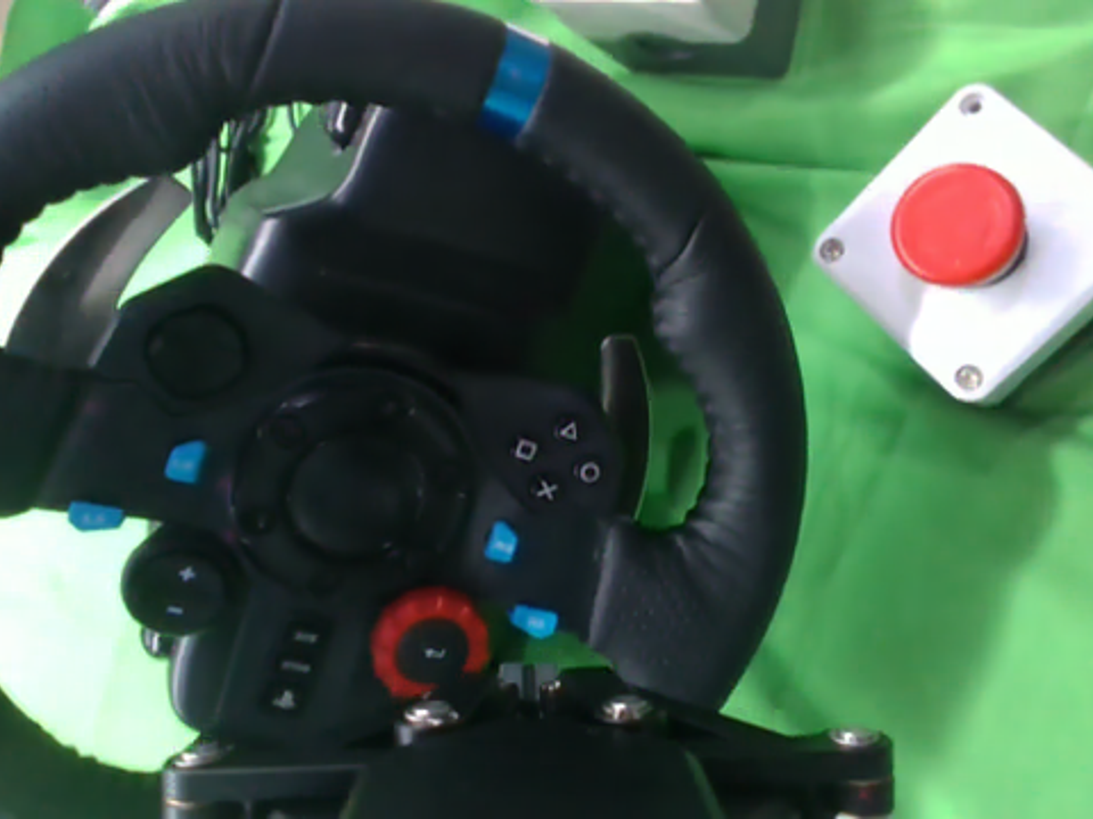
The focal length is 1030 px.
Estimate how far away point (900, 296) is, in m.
0.318
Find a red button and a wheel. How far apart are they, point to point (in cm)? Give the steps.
Red button: pixel (984, 244), depth ≈ 28.0 cm
Wheel: pixel (702, 319), depth ≈ 29.9 cm
Gap in the image plane ≈ 7.6 cm
Depth gap = 29.9 - 28.0 = 1.9 cm
Total distance = sqrt(gap in the image plane^2 + depth gap^2) = sqrt(7.6^2 + 1.9^2) = 7.8 cm
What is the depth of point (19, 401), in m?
0.266
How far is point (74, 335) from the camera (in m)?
0.299
